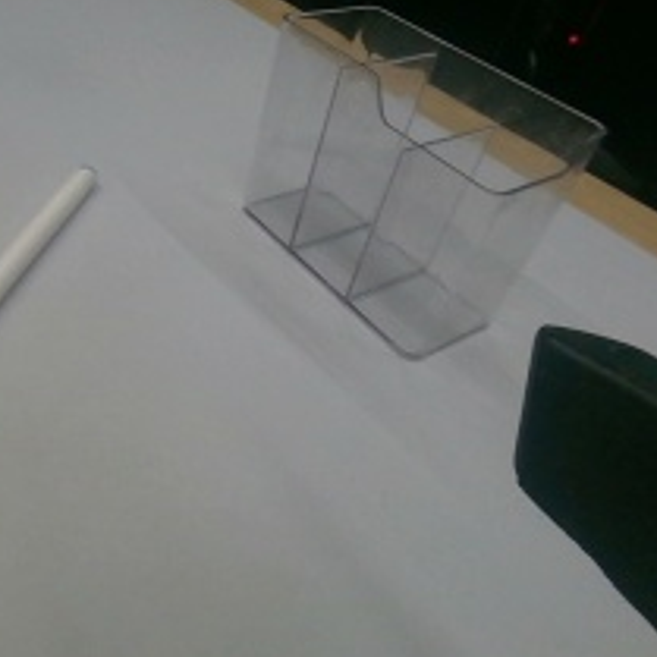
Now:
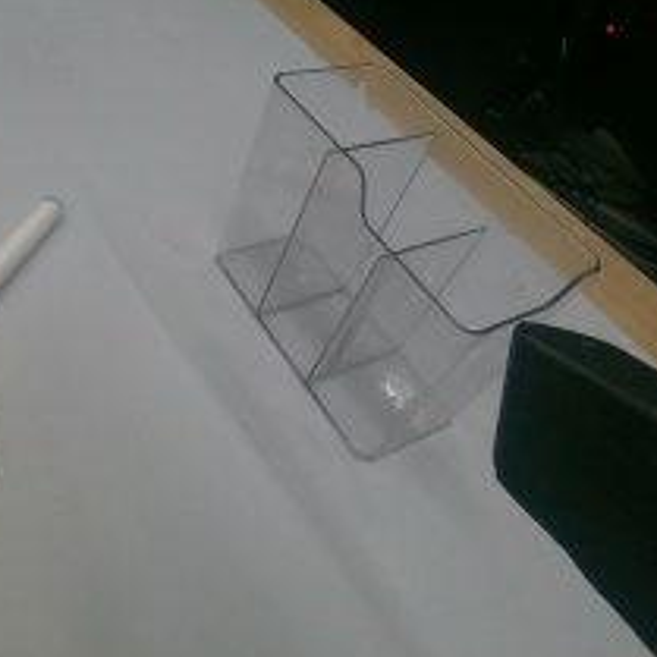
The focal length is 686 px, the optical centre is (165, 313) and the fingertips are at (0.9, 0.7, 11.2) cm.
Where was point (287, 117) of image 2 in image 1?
[297, 58]
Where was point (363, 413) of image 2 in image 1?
[403, 320]
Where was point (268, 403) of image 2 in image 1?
[313, 319]
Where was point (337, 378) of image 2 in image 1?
[374, 295]
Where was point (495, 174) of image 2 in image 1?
[497, 77]
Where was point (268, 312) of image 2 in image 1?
[300, 247]
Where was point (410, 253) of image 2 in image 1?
[433, 145]
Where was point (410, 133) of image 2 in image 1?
[413, 59]
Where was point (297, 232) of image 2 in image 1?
[313, 180]
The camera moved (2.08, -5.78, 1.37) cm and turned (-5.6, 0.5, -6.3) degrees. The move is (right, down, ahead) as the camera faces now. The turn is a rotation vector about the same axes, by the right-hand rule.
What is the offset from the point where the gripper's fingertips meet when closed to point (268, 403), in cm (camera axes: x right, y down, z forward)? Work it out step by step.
Same point in image 1: (313, 319)
Lens distortion: small
Without the rotation = (313, 319) rotated by (5.6, -0.5, 6.3) degrees = (309, 268)
Parallax in y = 268 − 403 = -135 px
Pixels from centre = 268 − 313 = -45 px
Depth = (focal length × move down − pixels from centre × move ahead) ÷ parallax = (686 × (-5.78) − (-45) × 1.37) ÷ (-135) = (-3965.08 − (-61.65)) ÷ (-135) = -3903.43 ÷ (-135) = 28.9 cm
Right of the camera = (x − centre x) × depth ÷ focal length = (268 − 165) × 28.9 ÷ 686 = 4.3 cm
Down from the camera = (y − centre y) × depth ÷ focal length = (403 − 313) × 28.9 ÷ 686 = 3.8 cm
From the fingertips = (right, down, depth) − fingertips = (4.3, 3.8, 28.9) − (0.9, 0.7, 11.2) = (3.4, 3.1, 17.7) cm
If I closed now, would that point be between the fingertips? no
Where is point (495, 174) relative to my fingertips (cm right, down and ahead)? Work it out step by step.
Same point in image 1: (497, 77)
Lens distortion: small
Without the rotation = (497, 77) rotated by (5.6, -0.5, 6.3) degrees = (530, 40)
Parallax in y = 40 − 174 = -134 px
Pixels from centre = 40 − 313 = -273 px
Depth = (focal length × move down − pixels from centre × move ahead) ÷ parallax = (686 × (-5.78) − (-273) × 1.37) ÷ (-134) = (-3965.08 − (-374.01)) ÷ (-134) = -3591.07 ÷ (-134) = 26.8 cm
Right of the camera = (x − centre x) × depth ÷ focal length = (495 − 165) × 26.8 ÷ 686 = 12.9 cm
Down from the camera = (y − centre y) × depth ÷ focal length = (174 − 313) × 26.8 ÷ 686 = -5.4 cm
From the fingertips = (right, down, depth) − fingertips = (12.9, -5.4, 26.8) − (0.9, 0.7, 11.2) = (12.0, -6.1, 15.6) cm
If I closed now, would that point be between the fingertips? no
